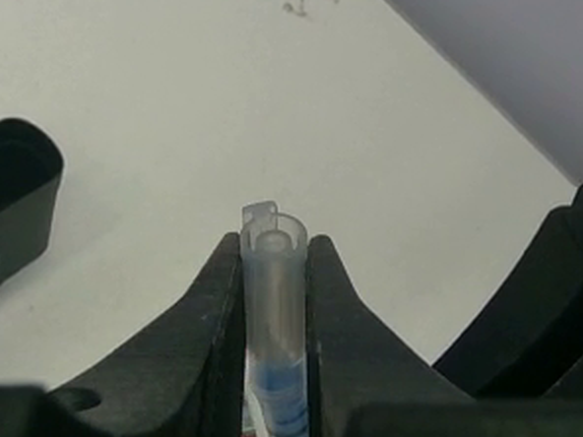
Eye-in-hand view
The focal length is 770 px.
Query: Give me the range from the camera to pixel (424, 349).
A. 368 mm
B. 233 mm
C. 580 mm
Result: C
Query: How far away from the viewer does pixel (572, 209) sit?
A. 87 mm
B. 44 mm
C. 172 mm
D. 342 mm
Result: C
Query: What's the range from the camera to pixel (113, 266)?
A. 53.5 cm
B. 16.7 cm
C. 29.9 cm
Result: A
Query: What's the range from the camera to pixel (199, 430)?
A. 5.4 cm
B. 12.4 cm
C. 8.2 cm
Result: C
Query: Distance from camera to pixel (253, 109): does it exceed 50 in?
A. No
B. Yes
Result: A
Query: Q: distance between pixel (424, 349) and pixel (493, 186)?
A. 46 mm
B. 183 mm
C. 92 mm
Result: B
